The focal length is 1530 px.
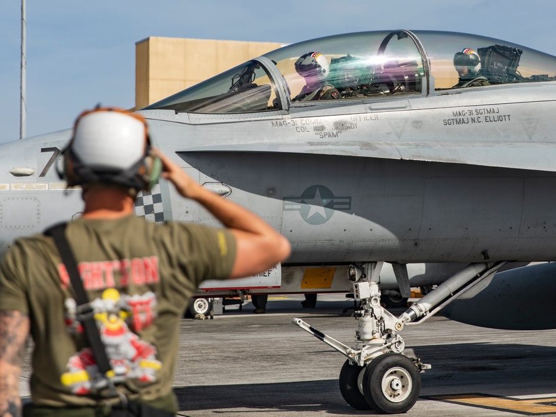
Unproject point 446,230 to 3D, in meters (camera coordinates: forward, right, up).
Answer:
(14.82, 1.63, -0.21)

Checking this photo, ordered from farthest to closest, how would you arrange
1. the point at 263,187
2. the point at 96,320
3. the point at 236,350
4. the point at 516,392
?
the point at 236,350
the point at 516,392
the point at 263,187
the point at 96,320

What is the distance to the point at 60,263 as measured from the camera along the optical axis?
433 centimetres

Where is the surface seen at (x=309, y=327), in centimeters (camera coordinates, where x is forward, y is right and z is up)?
(1655, 34, -128)

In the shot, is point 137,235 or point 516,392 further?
point 516,392

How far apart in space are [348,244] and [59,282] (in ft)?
33.8

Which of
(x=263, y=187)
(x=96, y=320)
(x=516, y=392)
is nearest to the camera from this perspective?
(x=96, y=320)

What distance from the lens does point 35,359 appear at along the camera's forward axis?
14.5 feet

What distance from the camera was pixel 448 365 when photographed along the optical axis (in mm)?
24685

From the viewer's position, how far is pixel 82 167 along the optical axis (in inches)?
174

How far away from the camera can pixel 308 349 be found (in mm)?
29425

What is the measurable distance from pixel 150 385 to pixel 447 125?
10360mm

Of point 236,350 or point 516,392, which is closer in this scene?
point 516,392

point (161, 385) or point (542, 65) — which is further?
point (542, 65)

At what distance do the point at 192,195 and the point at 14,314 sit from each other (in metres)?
0.67

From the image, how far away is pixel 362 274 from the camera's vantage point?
51.2 ft

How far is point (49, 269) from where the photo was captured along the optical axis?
4.34 m

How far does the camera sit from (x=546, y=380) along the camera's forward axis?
20971mm

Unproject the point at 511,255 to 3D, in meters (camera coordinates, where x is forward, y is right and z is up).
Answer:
(15.52, 2.37, -0.47)

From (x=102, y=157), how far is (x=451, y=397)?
1409cm

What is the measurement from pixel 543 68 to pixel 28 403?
39.0ft

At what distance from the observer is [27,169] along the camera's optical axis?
12.6m

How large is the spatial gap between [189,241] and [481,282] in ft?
38.9
